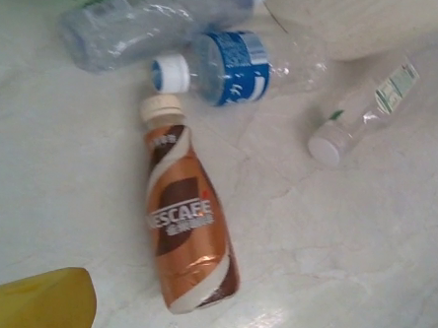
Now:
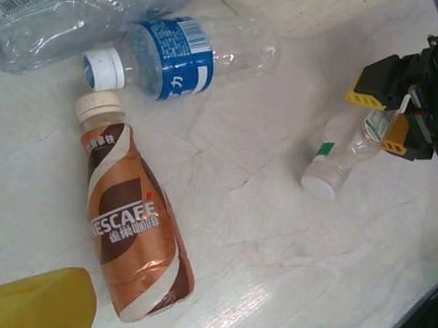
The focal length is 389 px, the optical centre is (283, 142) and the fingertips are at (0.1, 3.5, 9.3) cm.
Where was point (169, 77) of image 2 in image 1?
[229, 84]
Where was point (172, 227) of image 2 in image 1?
[223, 226]
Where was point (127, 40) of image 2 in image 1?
[192, 49]
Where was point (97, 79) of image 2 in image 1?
[165, 82]
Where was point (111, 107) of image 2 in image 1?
[174, 110]
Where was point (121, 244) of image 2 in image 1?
[178, 238]
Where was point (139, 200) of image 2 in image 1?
[196, 197]
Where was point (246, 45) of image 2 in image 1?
[299, 61]
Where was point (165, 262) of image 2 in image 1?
[216, 258]
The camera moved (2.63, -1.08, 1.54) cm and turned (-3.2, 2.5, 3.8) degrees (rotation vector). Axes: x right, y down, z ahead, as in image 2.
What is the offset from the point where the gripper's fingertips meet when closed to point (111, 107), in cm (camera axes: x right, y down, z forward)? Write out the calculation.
In image 1: (174, 110)
Lens distortion: small
Without the rotation = (174, 110) rotated by (3.2, -2.5, -3.8) degrees = (152, 95)
Disparity in x = 152 - 111 = 41 px
Pixels from centre = 152 - 283 = -131 px
Depth = (focal length * move right - pixels from centre * move ahead) / disparity = (389 * 2.63 - (-131) * 1.54) / 41 = (1023.07 - (-201.74)) / 41 = 1224.81 / 41 = 29.9 cm
Right of the camera = (x - centre x) * depth / focal length = (111 - 283) * 29.9 / 389 = -13.2 cm
Down from the camera = (y - centre y) * depth / focal length = (107 - 142) * 29.9 / 389 = -2.7 cm
From the fingertips = (right, down, depth) - fingertips = (-13.2, -2.7, 29.9) - (0.1, 3.5, 9.3) = (-13.3, -6.2, 20.6) cm
Between the fingers? no
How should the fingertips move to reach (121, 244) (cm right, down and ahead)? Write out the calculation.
In image 1: (178, 238)
Lens distortion: small
Without the rotation = (178, 238) rotated by (3.2, -2.5, -3.8) degrees = (167, 224)
Disparity in x = 167 - 121 = 46 px
Pixels from centre = 167 - 283 = -116 px
Depth = (focal length * move right - pixels from centre * move ahead) / disparity = (389 * 2.63 - (-116) * 1.54) / 46 = (1023.07 - (-178.64)) / 46 = 1201.71 / 46 = 26.1 cm
Right of the camera ~ -10.9 cm
Down from the camera ~ 7.0 cm
From the fingertips = (right, down, depth) - fingertips = (-10.9, 7.0, 26.1) - (0.1, 3.5, 9.3) = (-11.0, 3.5, 16.8) cm
Between the fingers? no
